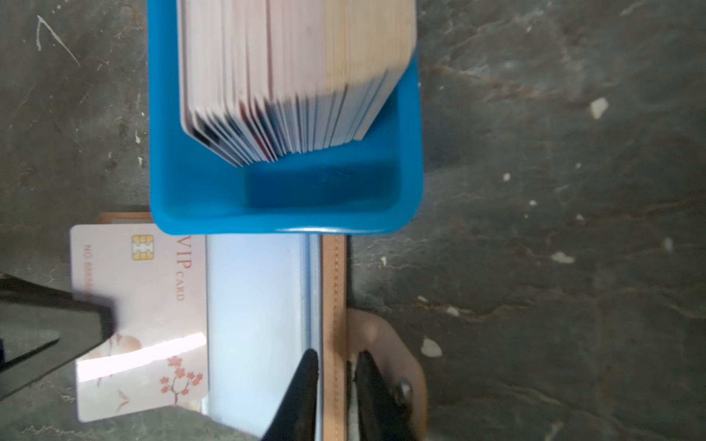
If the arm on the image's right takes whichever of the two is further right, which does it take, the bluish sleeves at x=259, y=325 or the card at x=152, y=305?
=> The bluish sleeves
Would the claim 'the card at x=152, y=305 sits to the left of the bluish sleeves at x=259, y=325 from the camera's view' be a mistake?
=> No
